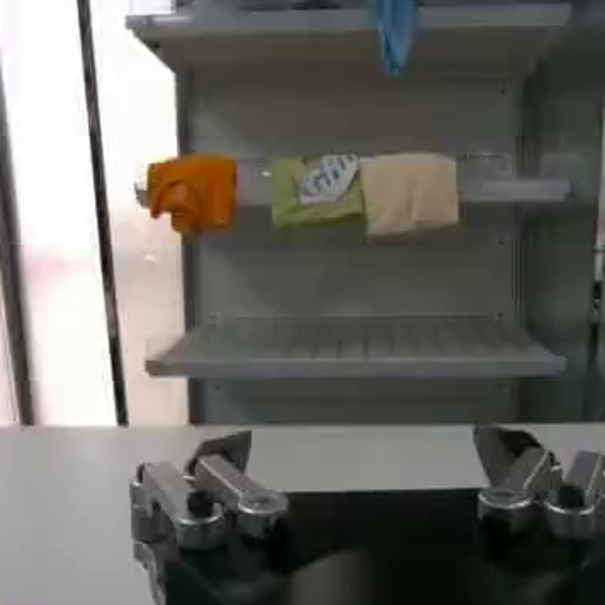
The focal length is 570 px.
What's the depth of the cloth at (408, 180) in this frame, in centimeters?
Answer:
114.5 cm
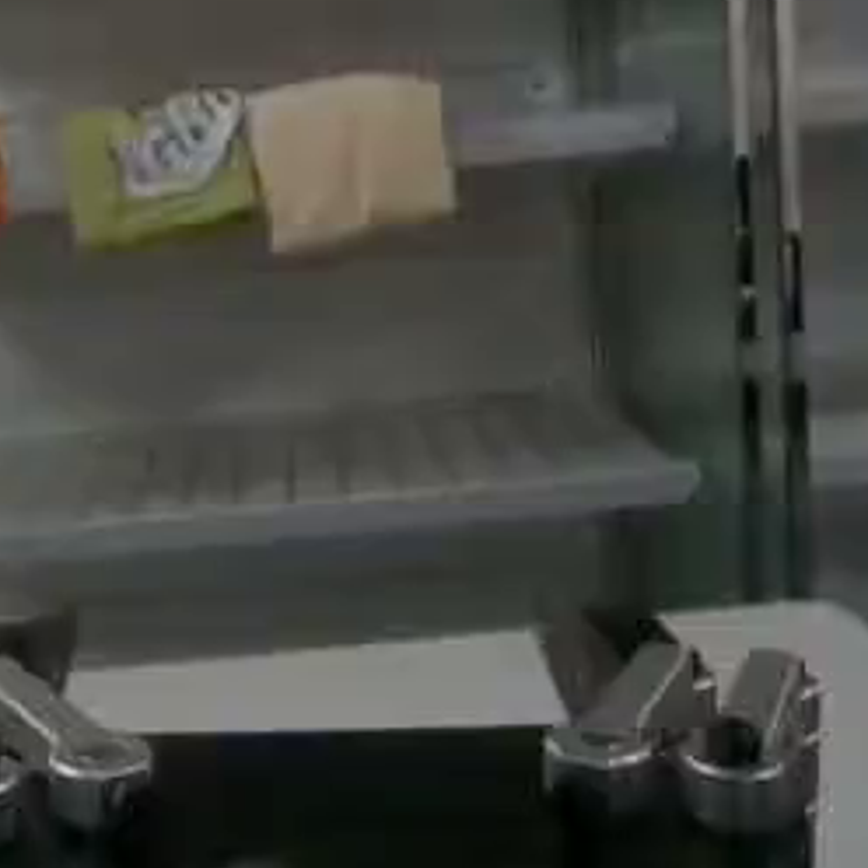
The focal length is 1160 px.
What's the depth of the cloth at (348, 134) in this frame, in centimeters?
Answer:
115.7 cm
